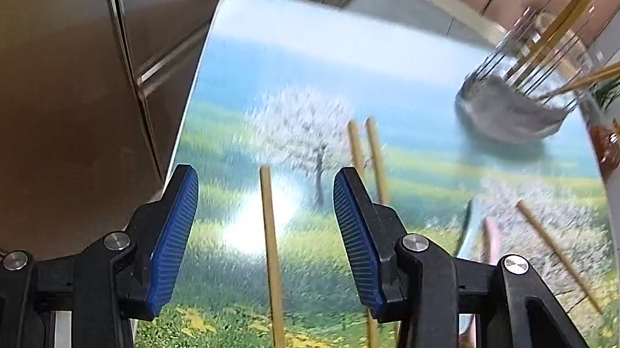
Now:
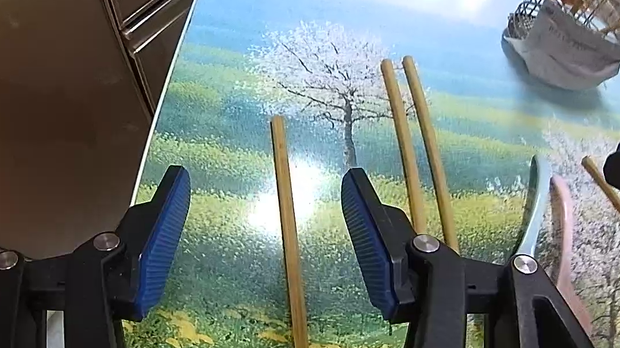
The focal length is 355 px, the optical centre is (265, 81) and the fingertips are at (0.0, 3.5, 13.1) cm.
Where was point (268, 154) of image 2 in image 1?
[257, 192]
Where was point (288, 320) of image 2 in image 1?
[270, 315]
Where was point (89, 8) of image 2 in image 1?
[106, 52]
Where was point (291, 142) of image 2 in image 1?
[274, 184]
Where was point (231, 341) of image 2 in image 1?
[229, 330]
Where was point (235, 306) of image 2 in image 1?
[232, 304]
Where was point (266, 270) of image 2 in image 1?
[255, 279]
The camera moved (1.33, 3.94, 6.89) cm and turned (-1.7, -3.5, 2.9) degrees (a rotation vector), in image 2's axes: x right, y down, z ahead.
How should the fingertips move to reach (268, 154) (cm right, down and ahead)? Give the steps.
Match in image 1: (257, 192)
Lens distortion: too large to triangulate
Depth ≈ 21.4 cm
Right of the camera = (x − centre x) × depth / focal length = (268 − 265) × 21.4 / 355 = 0.2 cm
Down from the camera = (y − centre y) × depth / focal length = (154 − 81) × 21.4 / 355 = 4.4 cm
From the fingertips = (right, down, depth) − fingertips = (0.2, 4.4, 21.4) − (0.0, 3.5, 13.1) = (0.2, 0.9, 8.3) cm
Between the fingers? no
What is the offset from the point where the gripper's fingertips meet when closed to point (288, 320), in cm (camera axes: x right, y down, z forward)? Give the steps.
Match in image 1: (270, 315)
Lens distortion: too large to triangulate
Depth ≈ 15.7 cm
Right of the camera ≈ 1.3 cm
Down from the camera ≈ 12.7 cm
From the fingertips = (right, down, depth) − fingertips = (1.3, 12.7, 15.7) − (0.0, 3.5, 13.1) = (1.3, 9.2, 2.6) cm
Between the fingers? no
